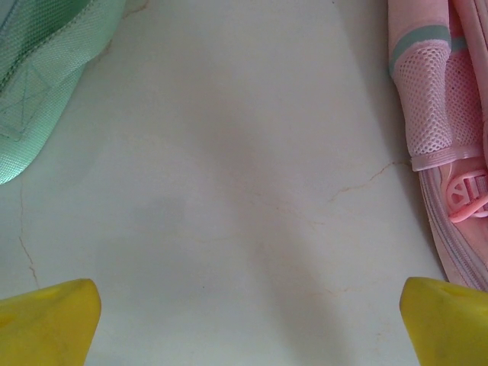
Viewed through the wrist-mounted camera, the green case at (37, 83) is displaced vertically from the gripper's boresight by 5 cm up.
The lateral offset of the green case at (37, 83) from the gripper fingertips is 9 cm to the left.
The distance separating the bag at (442, 114) from the fingertips is 19 cm.
